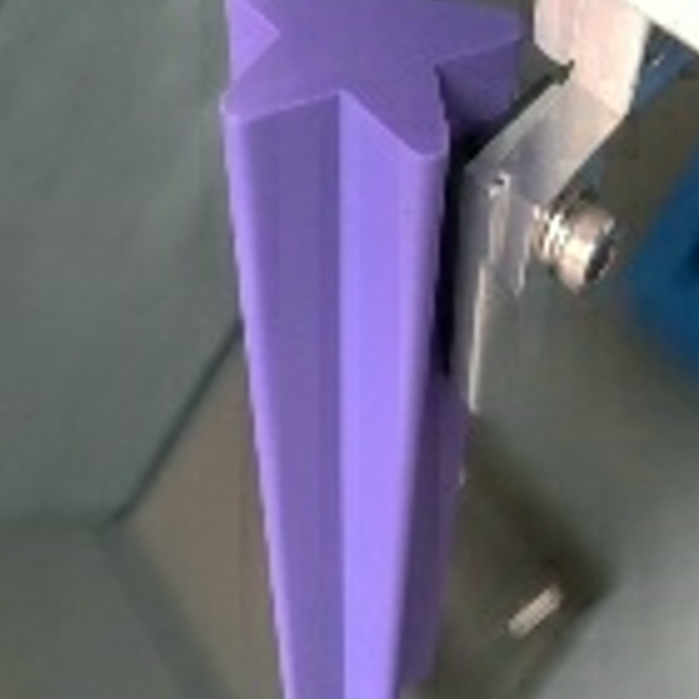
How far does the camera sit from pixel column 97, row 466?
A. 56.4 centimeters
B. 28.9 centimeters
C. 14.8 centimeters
A
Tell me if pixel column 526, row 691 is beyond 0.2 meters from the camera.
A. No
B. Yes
B
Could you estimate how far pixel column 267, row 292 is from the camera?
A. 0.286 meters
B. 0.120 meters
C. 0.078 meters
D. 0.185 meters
B
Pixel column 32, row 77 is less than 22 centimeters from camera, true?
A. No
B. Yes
A
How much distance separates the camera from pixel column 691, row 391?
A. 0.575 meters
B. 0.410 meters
B
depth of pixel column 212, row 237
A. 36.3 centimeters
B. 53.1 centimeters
B
